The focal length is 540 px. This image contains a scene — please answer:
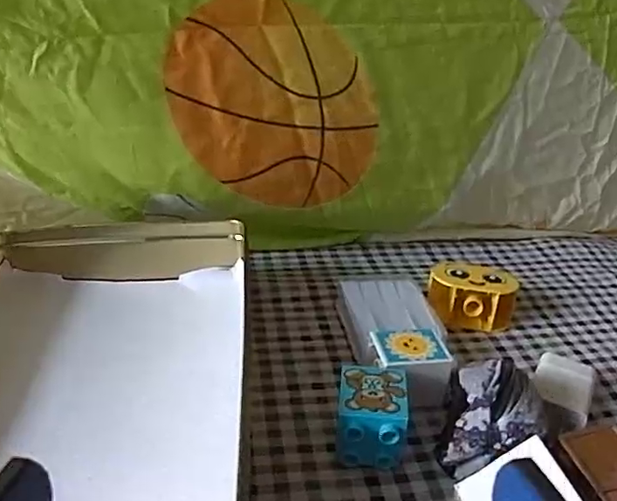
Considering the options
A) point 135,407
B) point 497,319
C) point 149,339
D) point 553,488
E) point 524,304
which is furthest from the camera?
point 524,304

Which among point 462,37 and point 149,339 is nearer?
point 149,339

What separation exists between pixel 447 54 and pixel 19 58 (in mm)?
304

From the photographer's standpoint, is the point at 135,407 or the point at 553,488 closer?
the point at 553,488

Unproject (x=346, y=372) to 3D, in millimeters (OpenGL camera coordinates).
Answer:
(19, -58, -249)

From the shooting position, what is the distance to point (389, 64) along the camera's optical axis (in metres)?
0.371

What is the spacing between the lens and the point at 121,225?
0.363 metres

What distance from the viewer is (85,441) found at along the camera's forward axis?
227 mm

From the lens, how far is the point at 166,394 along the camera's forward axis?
264 mm

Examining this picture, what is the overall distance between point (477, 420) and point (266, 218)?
240 mm

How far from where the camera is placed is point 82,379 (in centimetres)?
26.9

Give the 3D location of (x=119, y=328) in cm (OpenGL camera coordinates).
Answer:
(-11.9, -4.8, -31.9)

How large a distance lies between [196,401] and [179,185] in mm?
168

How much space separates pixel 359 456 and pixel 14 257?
0.964 ft

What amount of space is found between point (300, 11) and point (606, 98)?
300 millimetres

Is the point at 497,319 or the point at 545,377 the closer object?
the point at 545,377

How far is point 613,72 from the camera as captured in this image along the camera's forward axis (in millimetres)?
425

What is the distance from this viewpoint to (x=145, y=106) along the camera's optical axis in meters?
0.336

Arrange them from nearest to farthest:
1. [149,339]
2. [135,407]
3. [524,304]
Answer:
[135,407] < [149,339] < [524,304]

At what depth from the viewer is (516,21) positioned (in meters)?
0.383

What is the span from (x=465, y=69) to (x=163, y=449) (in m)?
0.342

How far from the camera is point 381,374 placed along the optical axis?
24.7 cm

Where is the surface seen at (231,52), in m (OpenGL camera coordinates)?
(-0.049, 0.134, -0.339)
